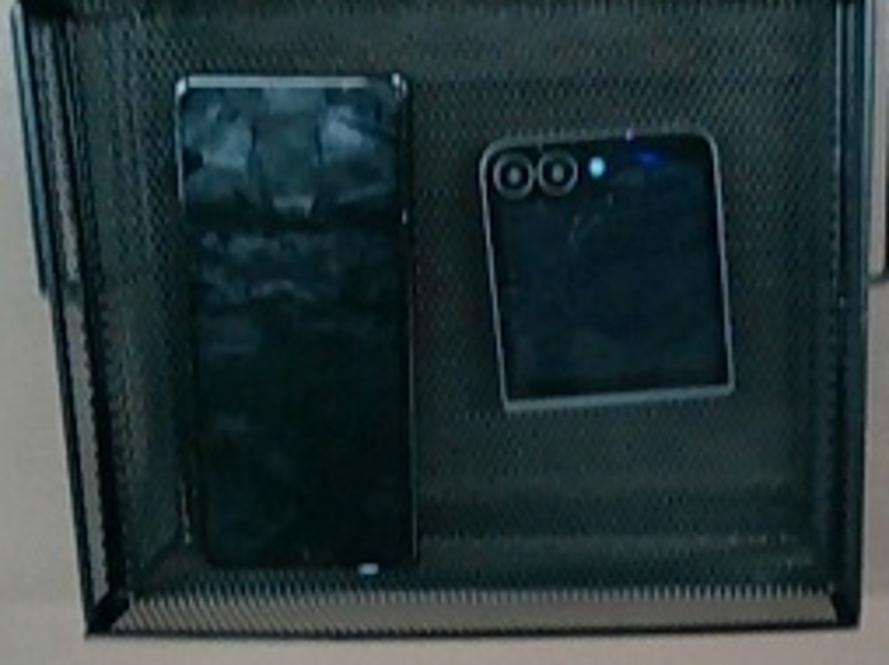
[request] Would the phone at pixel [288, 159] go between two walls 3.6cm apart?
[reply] No
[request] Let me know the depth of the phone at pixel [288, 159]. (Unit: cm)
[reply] 40.9cm
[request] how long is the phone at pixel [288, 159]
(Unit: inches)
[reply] 6.0in
